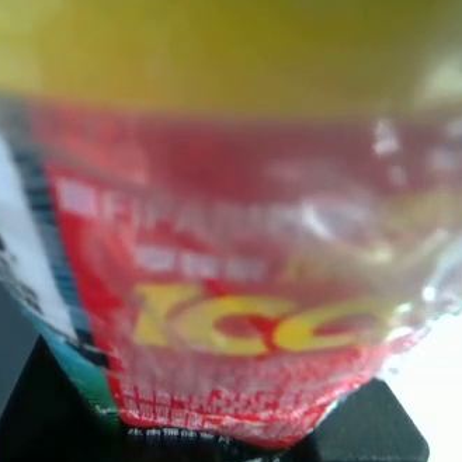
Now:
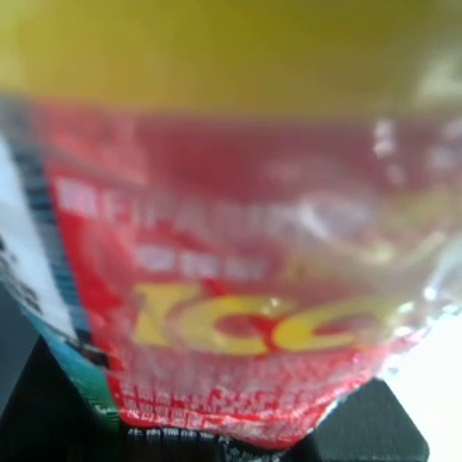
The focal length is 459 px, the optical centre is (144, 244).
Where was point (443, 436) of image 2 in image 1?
[445, 450]
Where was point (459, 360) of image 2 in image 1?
[460, 371]
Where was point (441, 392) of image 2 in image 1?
[442, 405]
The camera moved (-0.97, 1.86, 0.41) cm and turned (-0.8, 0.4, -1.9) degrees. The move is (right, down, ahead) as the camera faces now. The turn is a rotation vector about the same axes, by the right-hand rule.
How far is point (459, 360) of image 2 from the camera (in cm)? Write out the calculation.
Match in image 1: (460, 371)
Lens distortion: too large to triangulate
Depth: about 55.9 cm
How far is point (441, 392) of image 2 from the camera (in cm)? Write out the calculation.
Match in image 1: (442, 405)
Lens distortion: small
With the camera's turn undone = (442, 405) rotated by (0.8, -0.4, 1.9) degrees = (431, 407)
Parallax in y = 407 - 392 = 15 px
Pixels from centre = 407 - 244 = 163 px
Depth = (focal length * move down - pixels from centre * move ahead) / parallax = (459 * 1.86 - 163 * 0.41) / 15 = (853.74 - 66.83) / 15 = 786.91 / 15 = 52.5 cm
